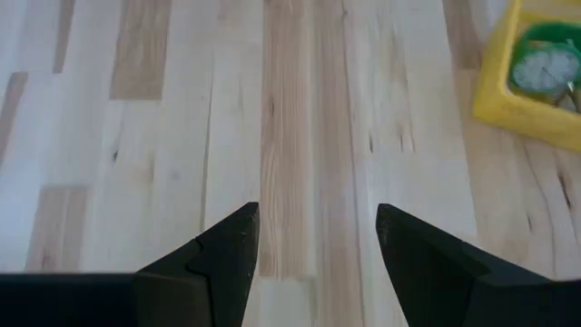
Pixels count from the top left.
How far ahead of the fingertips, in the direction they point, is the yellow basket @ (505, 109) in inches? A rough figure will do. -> 5
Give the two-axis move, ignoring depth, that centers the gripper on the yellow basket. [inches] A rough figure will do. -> 6 right, 1 up
